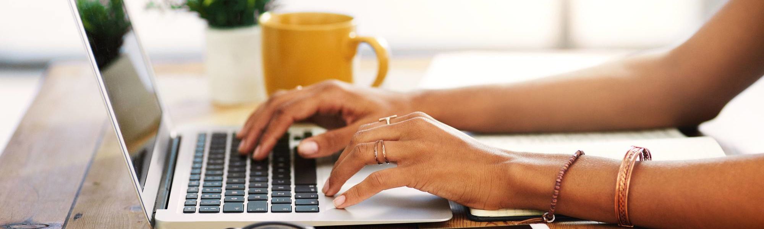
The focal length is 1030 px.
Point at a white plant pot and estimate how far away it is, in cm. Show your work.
Pixel: (234, 65)
Edge pixels: (230, 29), (239, 103)
Size in pixels = sqrt((239 - 230)^2 + (103 - 29)^2) = 75 px
True size ≈ 7.6 cm
Distance = focal length * true size / size in pixels = 1030 * 7.6 / 75 = 104.4 cm
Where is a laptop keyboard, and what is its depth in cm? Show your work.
Pixel: (249, 178)
Edge pixels: (191, 174), (314, 184)
Size in pixels = sqrt((314 - 191)^2 + (184 - 174)^2) = 123 px
True size ≈ 9.7 cm
Distance = focal length * true size / size in pixels = 1030 * 9.7 / 123 = 81.2 cm
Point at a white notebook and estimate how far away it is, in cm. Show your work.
Pixel: (600, 147)
Edge pixels: (470, 209), (715, 140)
Size in pixels = sqrt((715 - 470)^2 + (209 - 140)^2) = 255 px
True size ≈ 20.7 cm
Distance = focal length * true size / size in pixels = 1030 * 20.7 / 255 = 83.6 cm
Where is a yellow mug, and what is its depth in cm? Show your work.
Pixel: (313, 49)
Edge pixels: (263, 49), (386, 50)
Size in pixels = sqrt((386 - 263)^2 + (50 - 49)^2) = 123 px
True size ≈ 12.0 cm
Distance = focal length * true size / size in pixels = 1030 * 12.0 / 123 = 100.5 cm
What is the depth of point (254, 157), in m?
0.860
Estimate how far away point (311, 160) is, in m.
0.854
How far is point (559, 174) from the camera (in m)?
0.730
